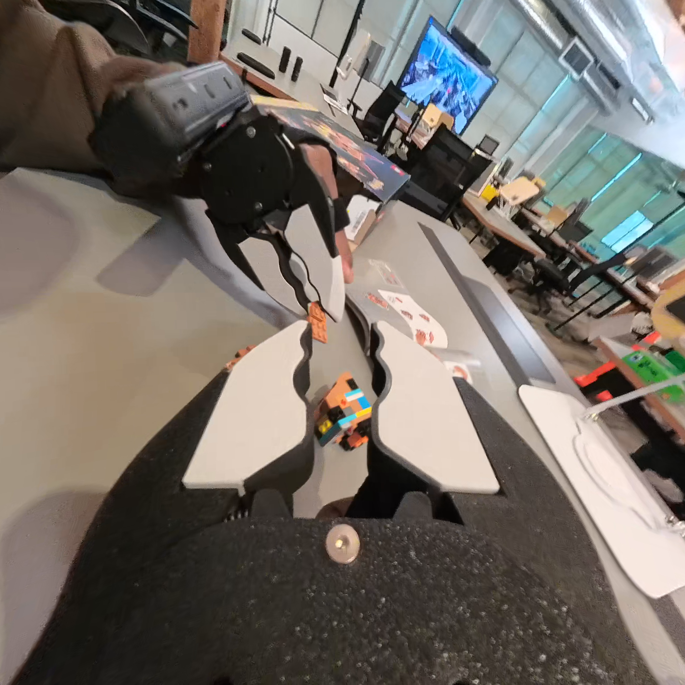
viewer distance to point 288,190 (centimetres) ... 19
point 643,351 camera distance (centimetres) ... 127
viewer distance to point 463,252 (centimetres) ... 72
dist point 288,190 to point 548,30 (centimetres) ... 749
estimated depth of point 417,257 (centimetres) ... 54
depth to point 548,30 (centimetres) ... 467
point 217,205 observed depth (centimetres) ... 21
point 643,351 distance from point 417,257 (centimetres) ... 140
